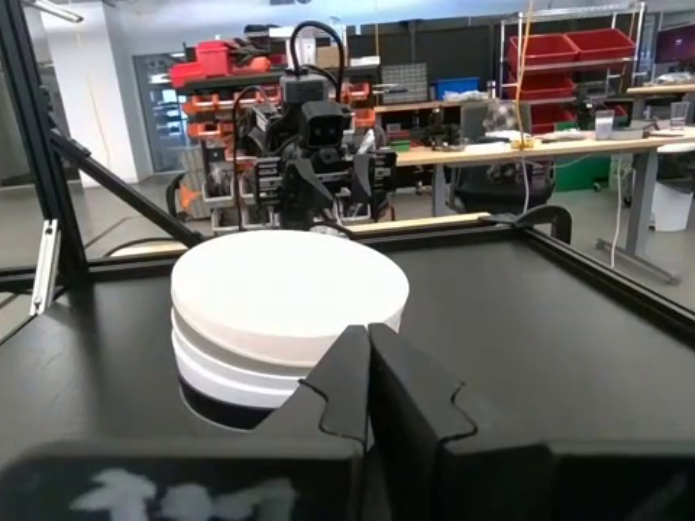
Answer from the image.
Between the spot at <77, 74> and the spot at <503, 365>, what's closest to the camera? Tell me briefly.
That's the spot at <503, 365>.

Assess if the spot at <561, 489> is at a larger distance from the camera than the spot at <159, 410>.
no

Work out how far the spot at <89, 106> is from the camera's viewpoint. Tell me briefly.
The camera is 486.2 cm from the spot at <89, 106>.

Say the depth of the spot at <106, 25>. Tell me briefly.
I'd say 470.1 cm.

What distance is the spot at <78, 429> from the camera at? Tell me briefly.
About 40.0 cm.

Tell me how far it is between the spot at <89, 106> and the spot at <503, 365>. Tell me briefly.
About 558.2 cm apart.

